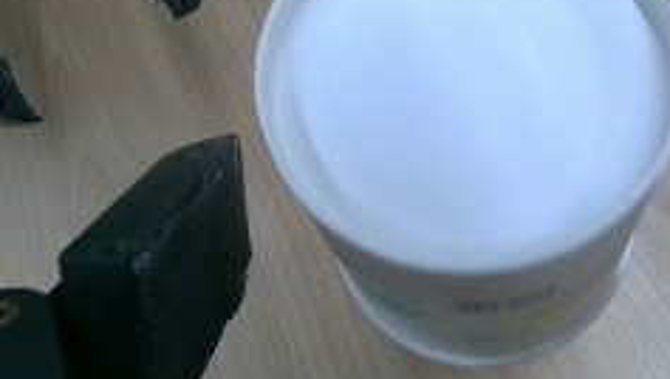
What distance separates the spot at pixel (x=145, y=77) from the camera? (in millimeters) Maybe 315 mm.
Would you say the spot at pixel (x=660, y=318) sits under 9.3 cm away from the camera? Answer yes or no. no
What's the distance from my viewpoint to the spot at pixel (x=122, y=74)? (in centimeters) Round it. The spot at pixel (x=122, y=74) sits about 32 cm away.
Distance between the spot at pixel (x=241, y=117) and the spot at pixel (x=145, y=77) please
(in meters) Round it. Approximately 0.06 m.
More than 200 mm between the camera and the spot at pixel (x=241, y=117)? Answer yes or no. yes
